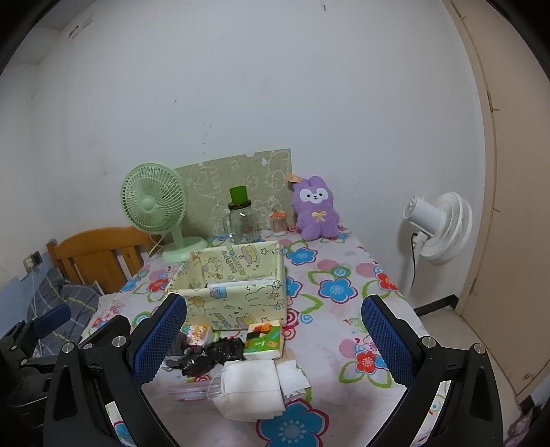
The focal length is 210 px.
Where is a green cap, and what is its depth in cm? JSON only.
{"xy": [239, 196], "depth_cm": 60.8}
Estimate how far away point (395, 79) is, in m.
0.56
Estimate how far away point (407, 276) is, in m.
0.89
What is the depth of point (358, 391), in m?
0.20
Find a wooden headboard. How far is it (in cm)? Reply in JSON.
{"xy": [92, 242], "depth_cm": 75.1}
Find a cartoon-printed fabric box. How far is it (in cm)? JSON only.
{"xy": [233, 287], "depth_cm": 30.0}
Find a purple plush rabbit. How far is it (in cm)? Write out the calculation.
Location: (312, 197)
Endpoints: (296, 212), (332, 204)
Span in pixels = sqrt((332 - 296)^2 + (212 - 204)^2) = 37 px
Physical span ≈ 11.7 cm
Distance = focal length * physical span / span in pixels = 210 * 11.7 / 37 = 66.4 cm
